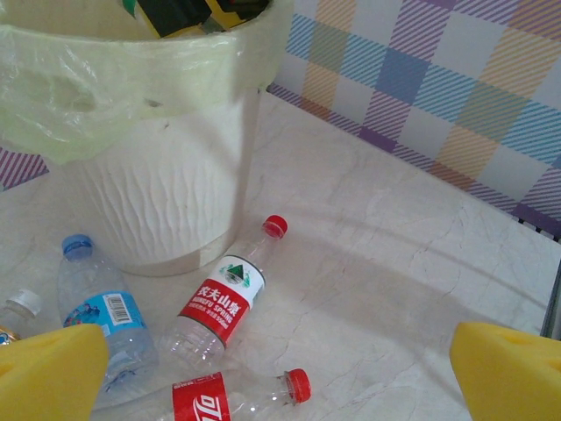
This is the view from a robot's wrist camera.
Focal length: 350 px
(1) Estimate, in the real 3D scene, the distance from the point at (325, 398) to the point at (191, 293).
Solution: Roughly 19.7 centimetres in a straight line.
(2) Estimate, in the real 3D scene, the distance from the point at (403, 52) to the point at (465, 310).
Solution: Roughly 48.0 centimetres in a straight line.
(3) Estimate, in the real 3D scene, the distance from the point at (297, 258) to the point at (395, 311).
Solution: Roughly 14.7 centimetres in a straight line.
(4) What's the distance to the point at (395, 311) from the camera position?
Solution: 44.5 centimetres, roughly.
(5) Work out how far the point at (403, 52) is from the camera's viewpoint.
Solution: That's 65.5 centimetres.
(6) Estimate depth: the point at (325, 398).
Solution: Depth: 36.3 centimetres.
